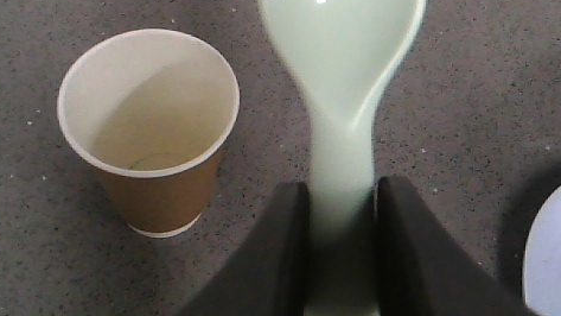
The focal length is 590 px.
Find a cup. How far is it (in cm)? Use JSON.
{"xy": [147, 102], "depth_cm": 36.4}
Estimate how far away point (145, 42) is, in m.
0.329
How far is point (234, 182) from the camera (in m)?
0.422
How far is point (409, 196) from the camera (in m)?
0.108
